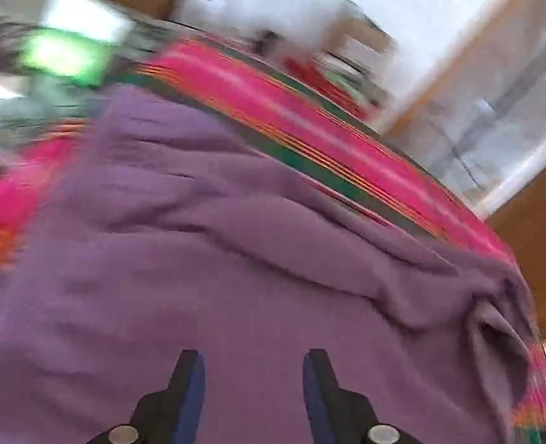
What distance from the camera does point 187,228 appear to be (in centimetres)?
25.3

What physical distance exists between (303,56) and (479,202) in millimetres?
1295

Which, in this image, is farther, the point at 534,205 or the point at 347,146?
the point at 534,205

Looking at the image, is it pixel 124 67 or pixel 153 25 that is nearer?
pixel 124 67

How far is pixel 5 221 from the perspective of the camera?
0.207 meters

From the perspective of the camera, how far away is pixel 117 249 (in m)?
0.215

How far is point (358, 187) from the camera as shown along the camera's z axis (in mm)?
483

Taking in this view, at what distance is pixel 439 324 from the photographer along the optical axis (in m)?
0.338

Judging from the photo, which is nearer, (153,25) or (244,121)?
(244,121)

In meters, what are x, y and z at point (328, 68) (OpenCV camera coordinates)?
(0.191, -0.523, 1.253)

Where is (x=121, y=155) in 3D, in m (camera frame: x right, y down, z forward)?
(-0.108, -0.049, 0.264)

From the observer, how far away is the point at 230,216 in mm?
269

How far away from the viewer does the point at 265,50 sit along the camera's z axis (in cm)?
140.3

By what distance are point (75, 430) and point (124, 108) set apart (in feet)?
0.783

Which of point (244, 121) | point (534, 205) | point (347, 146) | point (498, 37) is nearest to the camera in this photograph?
point (244, 121)

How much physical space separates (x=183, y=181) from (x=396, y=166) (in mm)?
435

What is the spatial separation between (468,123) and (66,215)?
1.944m

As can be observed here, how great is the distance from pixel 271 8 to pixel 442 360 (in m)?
1.394

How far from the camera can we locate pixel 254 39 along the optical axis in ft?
4.531

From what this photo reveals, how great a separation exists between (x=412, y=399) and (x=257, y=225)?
0.188 m

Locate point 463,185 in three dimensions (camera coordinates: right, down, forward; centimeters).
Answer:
(104.0, -21.5, 195.9)

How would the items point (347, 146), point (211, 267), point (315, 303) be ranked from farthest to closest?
1. point (347, 146)
2. point (315, 303)
3. point (211, 267)

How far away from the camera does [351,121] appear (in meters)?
0.625
